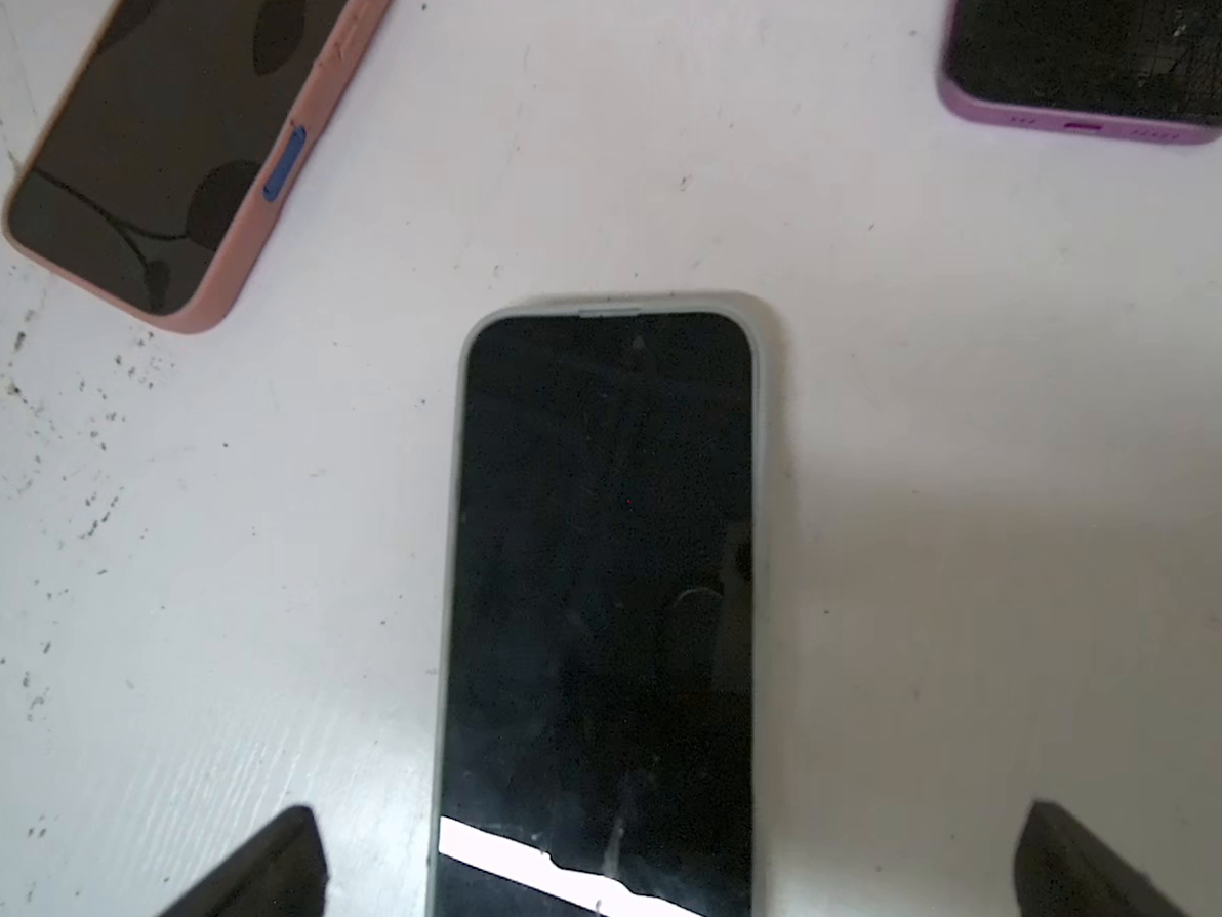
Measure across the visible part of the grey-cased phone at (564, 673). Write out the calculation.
Real span ≈ 7.1 cm
Edges: (443, 673), (753, 675)
Apparent span = sqrt((753 - 443)^2 + (675 - 673)^2) = 310 px
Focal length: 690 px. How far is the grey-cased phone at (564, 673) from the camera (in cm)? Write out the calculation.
Depth = focal length * real span / apparent span = 690 * 7.1 / 310 = 15.8 cm
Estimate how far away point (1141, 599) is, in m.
0.152
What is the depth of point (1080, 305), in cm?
16.5
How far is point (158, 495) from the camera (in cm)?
18.6
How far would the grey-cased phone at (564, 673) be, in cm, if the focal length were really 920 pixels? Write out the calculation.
Depth = focal length * real span / apparent span = 920 * 7.1 / 310 = 21.1 cm
